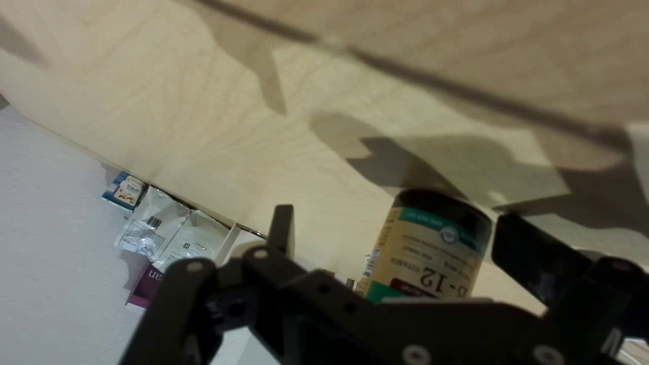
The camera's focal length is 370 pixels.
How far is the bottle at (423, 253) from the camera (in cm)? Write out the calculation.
Physical size ≈ 4.3 cm
Opposite edges: (378, 235), (477, 275)
Apparent size = √((477 − 378)² + (275 − 235)²) = 107 px
Distance from the camera = focal length × physical size ÷ apparent size = 370 × 4.3 ÷ 107 = 14.9 cm
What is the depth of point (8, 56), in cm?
29.6
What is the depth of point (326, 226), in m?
0.38
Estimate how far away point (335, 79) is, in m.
0.12
